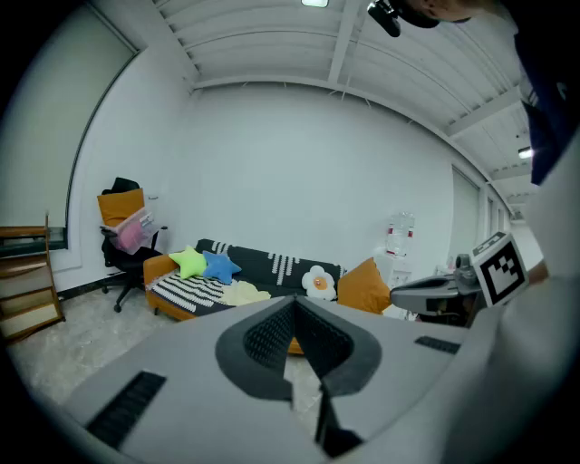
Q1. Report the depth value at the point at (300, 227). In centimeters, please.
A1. 131.6 cm

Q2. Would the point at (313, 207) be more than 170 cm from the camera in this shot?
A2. no

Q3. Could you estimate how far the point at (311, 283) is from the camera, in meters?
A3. 1.146 m

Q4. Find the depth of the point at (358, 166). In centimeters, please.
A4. 126.4 cm

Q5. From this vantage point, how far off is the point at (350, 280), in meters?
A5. 1.003 m

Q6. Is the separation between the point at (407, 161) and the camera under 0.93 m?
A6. no

